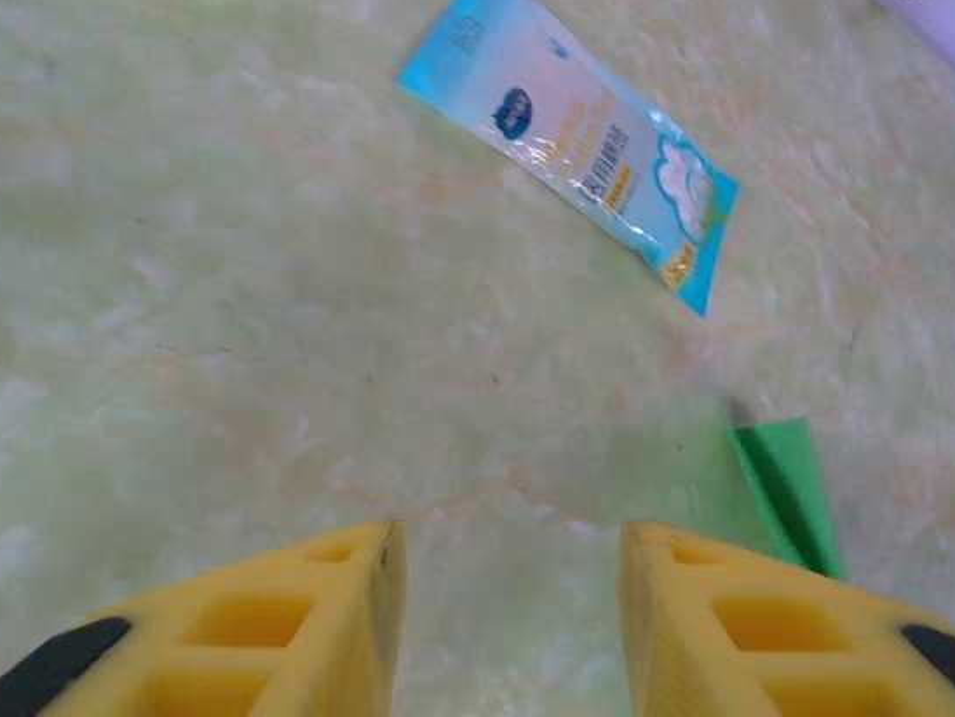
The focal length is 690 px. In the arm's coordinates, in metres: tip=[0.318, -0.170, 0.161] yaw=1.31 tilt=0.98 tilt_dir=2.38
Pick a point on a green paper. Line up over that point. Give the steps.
Green paper: pixel (776, 454)
Spot straight below the gripper: (237, 506)
Gap right in the picture ≈ 0.244 m
Gap up in the picture ≈ 0.029 m
Picture right, in the arm's axes = (cos(yaw), sin(yaw)) = (cos(1.31), sin(1.31)) = (0.258, 0.966)
Picture up, in the arm's axes = (-sin(yaw), cos(yaw)) = (-0.966, 0.258)
Move = gap right * picture right + gap up * picture up = 0.244 * (0.258, 0.966) + 0.029 * (-0.966, 0.258) = (0.035, 0.243) m
New position = tip + move = (0.318, -0.170) + (0.035, 0.243) = (0.353, 0.073) m
Distance to move = sqrt(0.035^2 + 0.243^2) = 0.246 m
Lined up before moving (within 0.02 m)? 0.246 >= 0.02, so no
